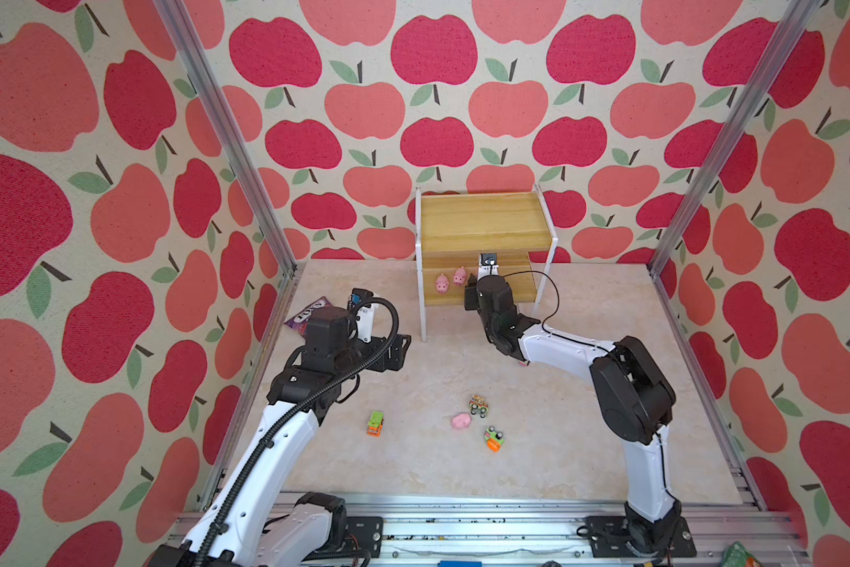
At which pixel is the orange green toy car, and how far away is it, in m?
(375, 425), 0.878 m
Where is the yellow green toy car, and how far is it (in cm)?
(478, 405), 90.3 cm
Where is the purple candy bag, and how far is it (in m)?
(299, 321), 1.062 m
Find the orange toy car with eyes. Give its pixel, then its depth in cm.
(494, 438), 86.0 cm
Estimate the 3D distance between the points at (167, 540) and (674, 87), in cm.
143.7
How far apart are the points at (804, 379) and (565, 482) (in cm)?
50.5
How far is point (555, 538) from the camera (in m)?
0.77
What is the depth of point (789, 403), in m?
0.78
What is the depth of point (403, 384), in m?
0.97
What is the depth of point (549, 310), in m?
1.13
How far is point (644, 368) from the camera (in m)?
0.56
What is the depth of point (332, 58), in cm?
83.1
